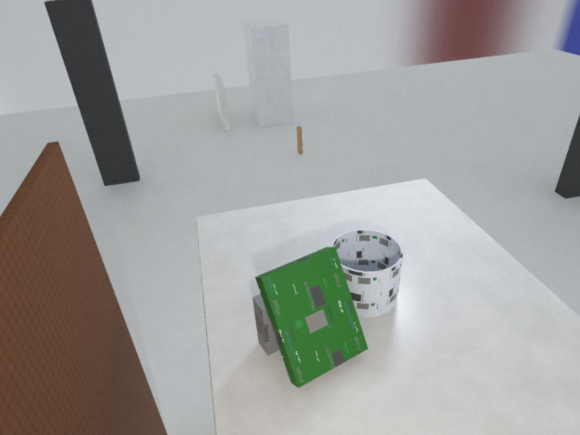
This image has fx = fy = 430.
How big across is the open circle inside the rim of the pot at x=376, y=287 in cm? 11 centimetres.
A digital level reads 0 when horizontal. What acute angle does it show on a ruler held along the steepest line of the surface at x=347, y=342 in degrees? 59 deg.
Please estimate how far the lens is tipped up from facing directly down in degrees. 57 deg.
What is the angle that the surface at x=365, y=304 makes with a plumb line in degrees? 1 deg.
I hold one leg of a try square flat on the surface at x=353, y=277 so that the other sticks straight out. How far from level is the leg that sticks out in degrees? 0 deg.
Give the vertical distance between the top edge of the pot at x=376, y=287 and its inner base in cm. 9 centimetres.
